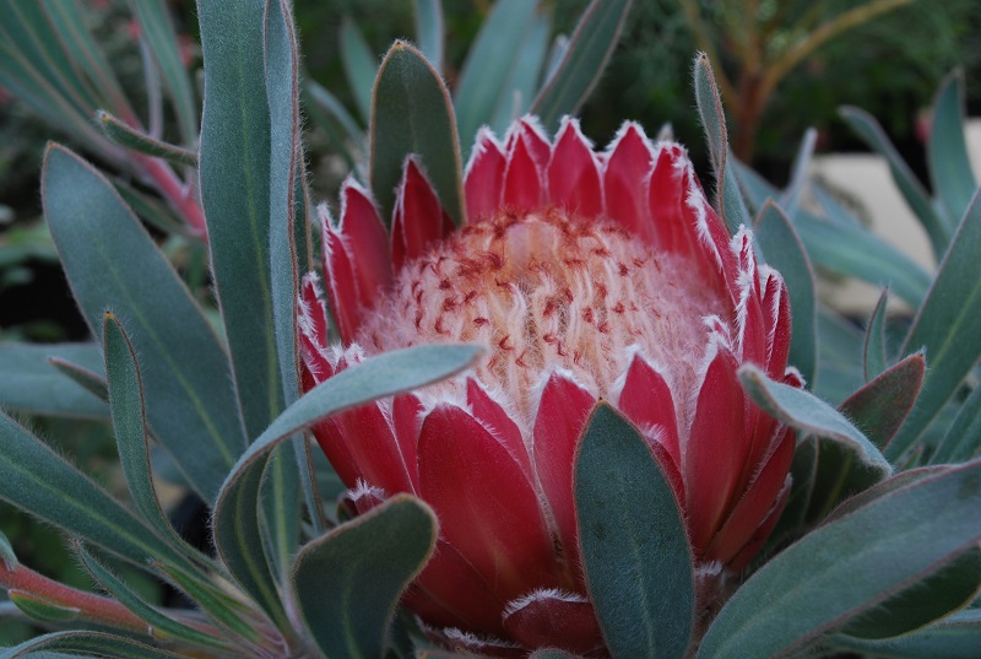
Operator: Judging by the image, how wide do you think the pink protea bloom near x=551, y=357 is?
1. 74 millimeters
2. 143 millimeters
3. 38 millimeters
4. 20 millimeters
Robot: 1
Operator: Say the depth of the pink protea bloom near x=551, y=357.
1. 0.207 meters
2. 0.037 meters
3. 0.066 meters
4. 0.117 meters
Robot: 1
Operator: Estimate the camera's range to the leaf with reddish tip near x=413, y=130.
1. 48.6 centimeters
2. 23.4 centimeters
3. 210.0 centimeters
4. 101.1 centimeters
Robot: 2
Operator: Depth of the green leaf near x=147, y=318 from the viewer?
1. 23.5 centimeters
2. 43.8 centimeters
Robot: 1
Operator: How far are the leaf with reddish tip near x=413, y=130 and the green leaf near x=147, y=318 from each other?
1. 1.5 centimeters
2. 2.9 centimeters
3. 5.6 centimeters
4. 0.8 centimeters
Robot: 3
